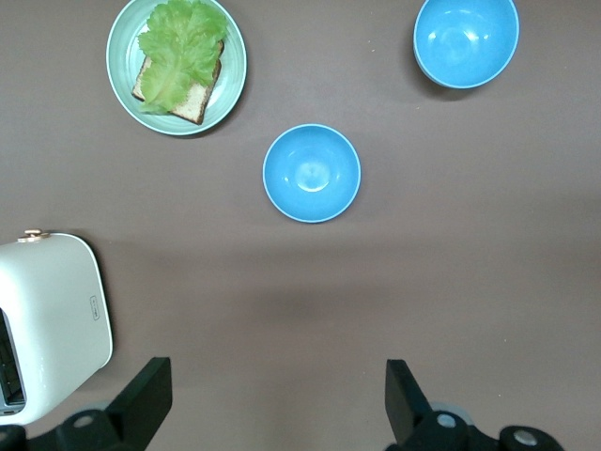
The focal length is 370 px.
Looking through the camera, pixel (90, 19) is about 52.4 centimeters away.
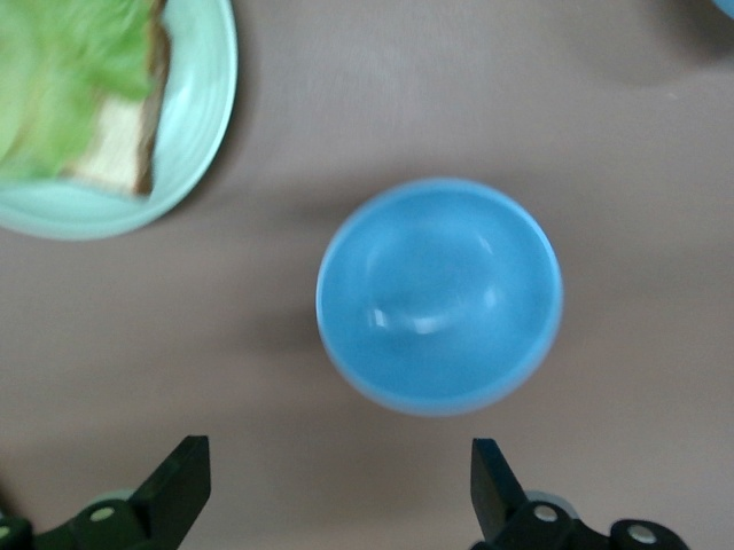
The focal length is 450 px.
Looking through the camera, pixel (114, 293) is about 29.7 centimeters away.
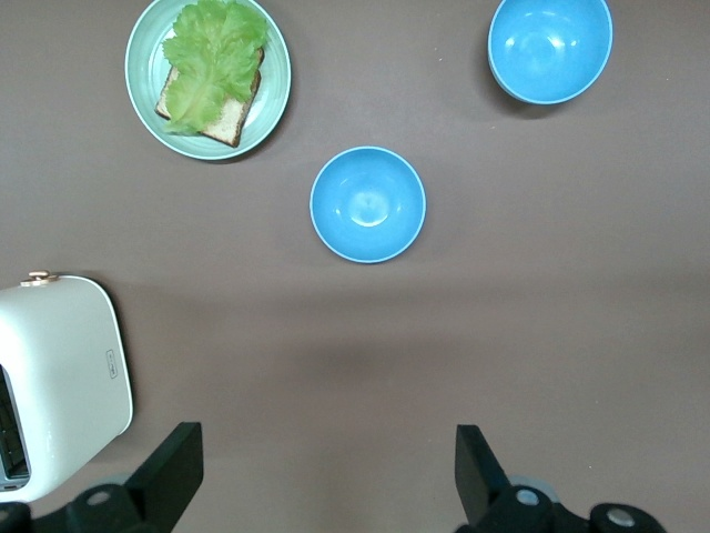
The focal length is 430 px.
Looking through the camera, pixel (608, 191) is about 53.9 centimeters away.
